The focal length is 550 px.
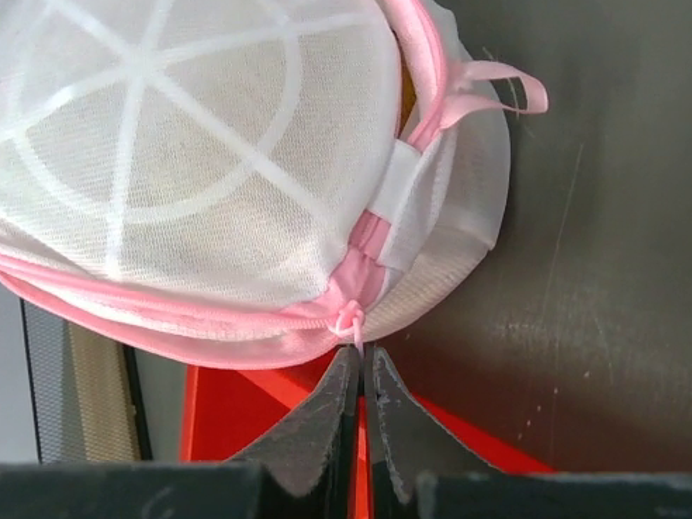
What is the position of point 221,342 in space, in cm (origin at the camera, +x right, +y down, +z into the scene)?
(-3.5, 2.4, 15.8)

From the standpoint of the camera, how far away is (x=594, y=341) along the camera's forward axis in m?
0.213

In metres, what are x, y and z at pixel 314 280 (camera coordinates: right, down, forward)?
(-0.008, 0.006, 0.148)

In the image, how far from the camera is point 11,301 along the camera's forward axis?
1.733 feet

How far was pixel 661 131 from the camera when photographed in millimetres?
195

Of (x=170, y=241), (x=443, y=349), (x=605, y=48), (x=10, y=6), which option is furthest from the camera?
(x=443, y=349)

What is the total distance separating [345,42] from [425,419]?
0.369ft

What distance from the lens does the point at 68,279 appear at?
6.32 inches

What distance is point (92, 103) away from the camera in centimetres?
16.2

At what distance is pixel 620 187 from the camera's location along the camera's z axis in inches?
8.10

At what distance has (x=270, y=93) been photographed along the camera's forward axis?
0.157 meters

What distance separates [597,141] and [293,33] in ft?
0.416

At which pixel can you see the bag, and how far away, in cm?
(168, 154), 15.7 cm

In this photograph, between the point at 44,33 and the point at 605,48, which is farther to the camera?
the point at 605,48

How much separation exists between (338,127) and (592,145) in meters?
0.117

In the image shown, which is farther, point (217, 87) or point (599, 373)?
point (599, 373)

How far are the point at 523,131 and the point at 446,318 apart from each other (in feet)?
0.311

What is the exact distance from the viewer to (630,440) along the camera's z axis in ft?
0.659
